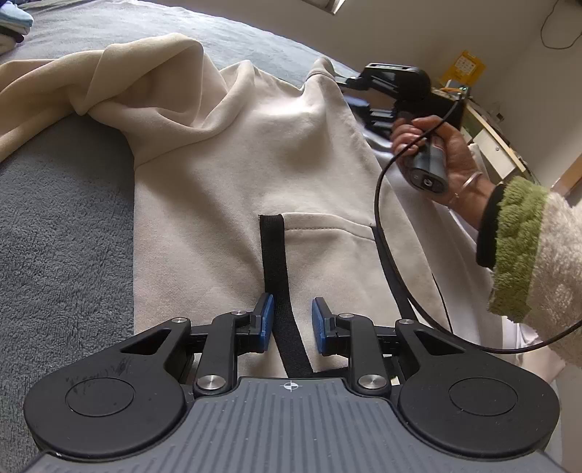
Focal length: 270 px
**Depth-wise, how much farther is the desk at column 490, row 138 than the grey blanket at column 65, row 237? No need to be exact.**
By about 856 millimeters.

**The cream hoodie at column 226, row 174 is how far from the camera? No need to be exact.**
About 183 millimeters.

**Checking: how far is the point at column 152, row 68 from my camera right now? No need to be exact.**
Depth: 153 millimeters.

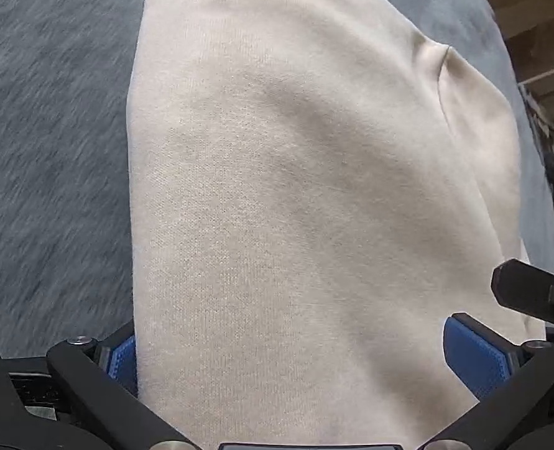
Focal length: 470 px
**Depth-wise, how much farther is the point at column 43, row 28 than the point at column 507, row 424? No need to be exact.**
By about 74 millimeters.

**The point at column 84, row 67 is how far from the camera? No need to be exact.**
About 146 millimeters.

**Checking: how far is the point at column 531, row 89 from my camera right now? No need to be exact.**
Depth: 1181 millimeters.

